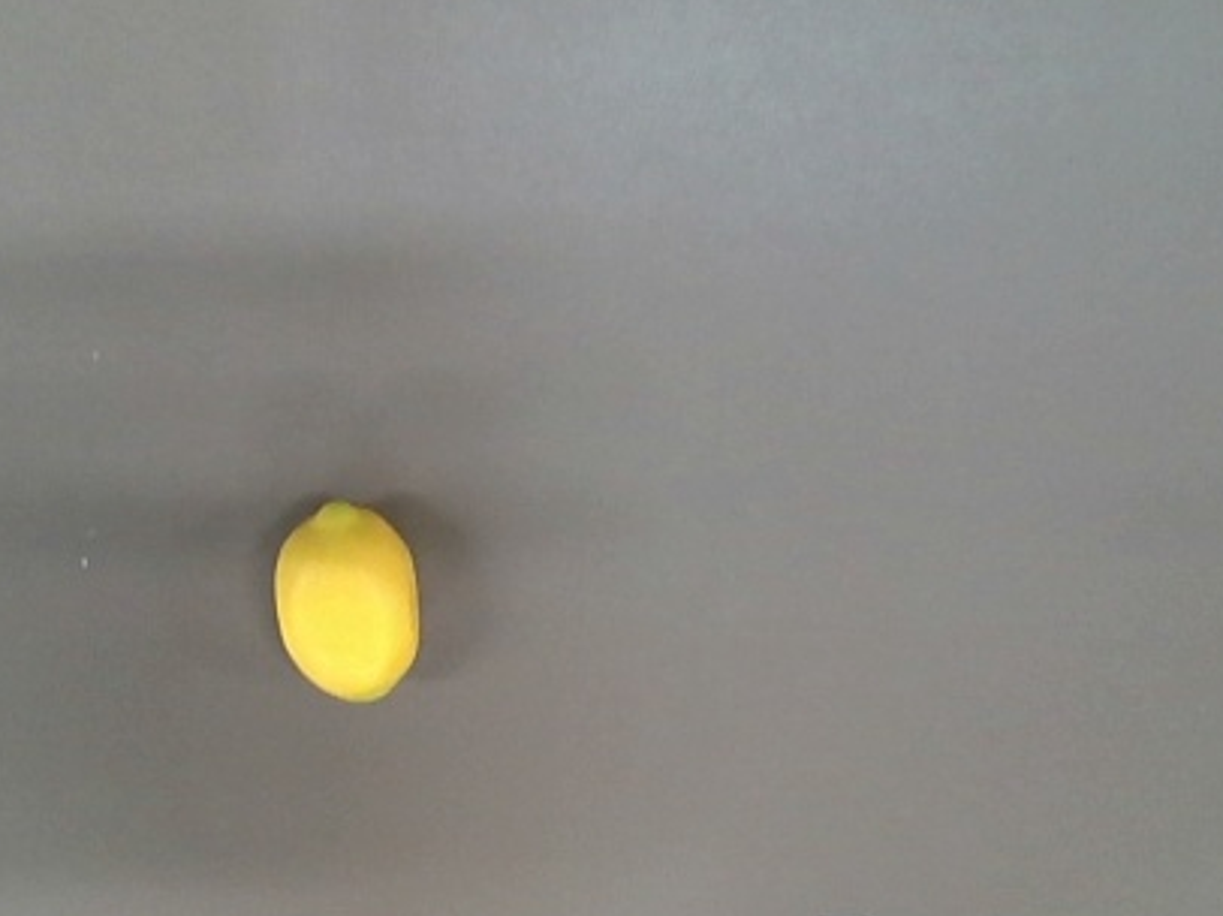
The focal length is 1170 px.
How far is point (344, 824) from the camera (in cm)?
58.5
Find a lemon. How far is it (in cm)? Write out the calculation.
Pixel: (344, 574)
Edges: (346, 501), (346, 697)
Size in pixels = 697 − 501 = 196 px
Real size ≈ 8.5 cm
Depth = focal length × real size / size in pixels = 1170 × 8.5 / 196 = 50.7 cm
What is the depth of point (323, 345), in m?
0.511
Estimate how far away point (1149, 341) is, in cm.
51.3
